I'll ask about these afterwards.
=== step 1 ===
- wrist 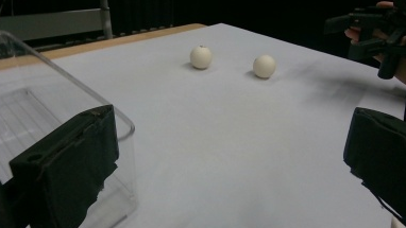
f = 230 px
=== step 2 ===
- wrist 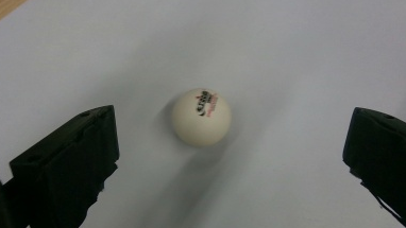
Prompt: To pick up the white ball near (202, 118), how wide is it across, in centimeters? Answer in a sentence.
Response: The white ball near (202, 118) measures 3.9 centimeters across.

